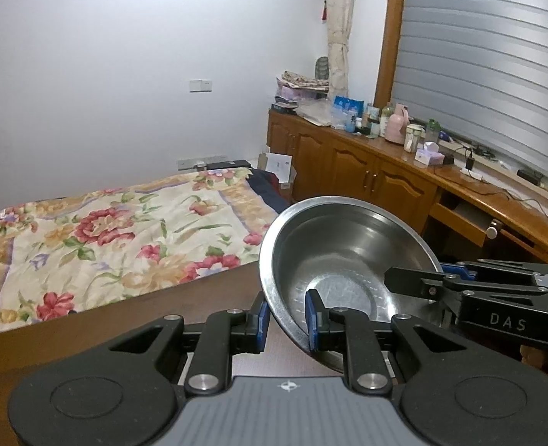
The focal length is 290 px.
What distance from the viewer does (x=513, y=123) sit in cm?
102.5

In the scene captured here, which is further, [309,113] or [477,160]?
[309,113]

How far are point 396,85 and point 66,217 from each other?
6.602 feet

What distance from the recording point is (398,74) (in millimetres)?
1587

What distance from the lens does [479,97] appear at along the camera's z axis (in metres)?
1.163

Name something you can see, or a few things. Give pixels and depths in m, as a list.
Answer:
- floral quilt (107, 241): 0.890 m
- dark wooden table (95, 322): 0.324 m
- wooden cabinet run (365, 172): 1.464 m

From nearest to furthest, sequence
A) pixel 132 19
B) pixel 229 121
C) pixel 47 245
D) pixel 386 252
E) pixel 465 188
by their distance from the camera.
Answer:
pixel 386 252 < pixel 47 245 < pixel 465 188 < pixel 132 19 < pixel 229 121

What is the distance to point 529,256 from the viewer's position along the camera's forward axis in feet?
1.516

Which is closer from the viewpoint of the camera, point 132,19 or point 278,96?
point 132,19

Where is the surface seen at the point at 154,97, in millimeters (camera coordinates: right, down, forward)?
(-824, -856, 1707)

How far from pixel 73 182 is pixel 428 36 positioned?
253.9 cm

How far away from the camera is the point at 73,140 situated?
59.81 inches

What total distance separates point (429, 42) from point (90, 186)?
8.047ft

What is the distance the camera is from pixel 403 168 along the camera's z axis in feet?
4.076

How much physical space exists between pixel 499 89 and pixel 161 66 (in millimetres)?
2062

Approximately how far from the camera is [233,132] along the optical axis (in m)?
2.143

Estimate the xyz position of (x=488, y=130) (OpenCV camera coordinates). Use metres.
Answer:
(1.151, -0.515, 1.173)

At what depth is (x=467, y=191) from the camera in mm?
1014
